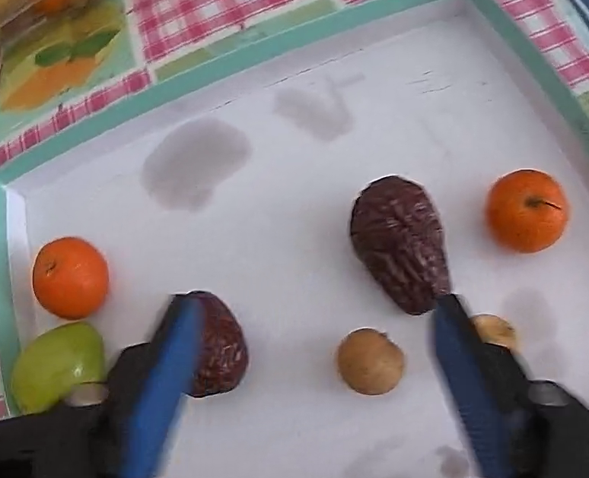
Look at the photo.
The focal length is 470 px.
Tell me how far into the scene the longan near <370, 360> sits, measured from the camera. It's 0.165 m away.
Tell me how far into the scene point <274, 356> sits, measured from the camera. It's 0.194 m away.
Tell me how far into the scene point <472, 353> sits, measured from the camera. It's 0.090 m away.
Tell me how far into the scene point <402, 409> sits, measured from the camera. It's 0.179 m away.
Tell me how far into the scene point <335, 61> sits, measured from the camera. It's 0.236 m away.
